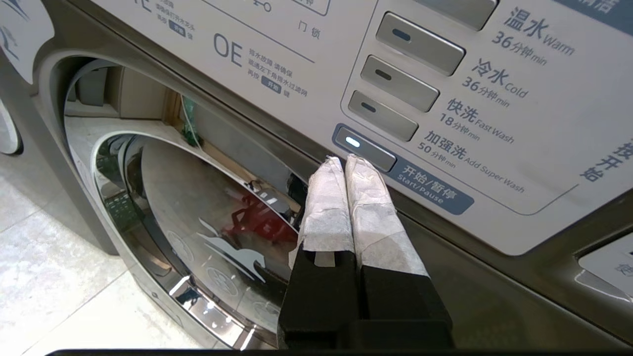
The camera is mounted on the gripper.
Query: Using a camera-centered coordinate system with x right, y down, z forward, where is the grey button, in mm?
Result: (28, -48, 107)
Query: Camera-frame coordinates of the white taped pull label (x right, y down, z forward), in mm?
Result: (-241, -123, 266)
